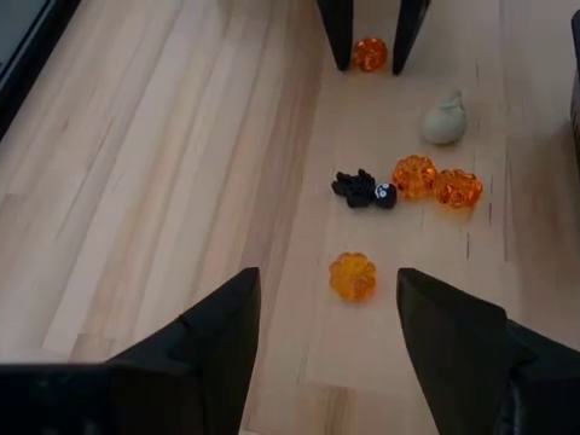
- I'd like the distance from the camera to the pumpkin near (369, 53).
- The pumpkin near (369, 53) sits about 25.3 cm away.
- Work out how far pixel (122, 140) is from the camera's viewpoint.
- Approximately 29.3 cm.
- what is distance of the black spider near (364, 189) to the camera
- Looks like 20.7 cm.
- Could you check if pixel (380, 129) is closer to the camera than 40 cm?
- yes
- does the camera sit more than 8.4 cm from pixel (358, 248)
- yes
